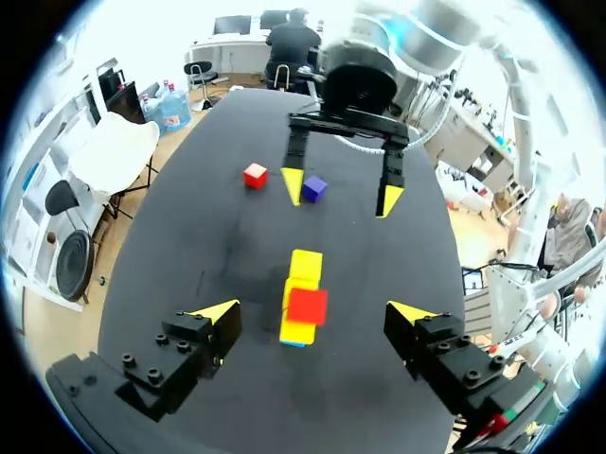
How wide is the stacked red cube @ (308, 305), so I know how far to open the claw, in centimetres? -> 3.3 centimetres
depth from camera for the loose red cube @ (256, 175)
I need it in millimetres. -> 321 millimetres
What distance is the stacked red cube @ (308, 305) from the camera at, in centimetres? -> 15.7 centimetres
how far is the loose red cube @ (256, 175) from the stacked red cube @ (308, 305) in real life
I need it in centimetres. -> 24.5 centimetres
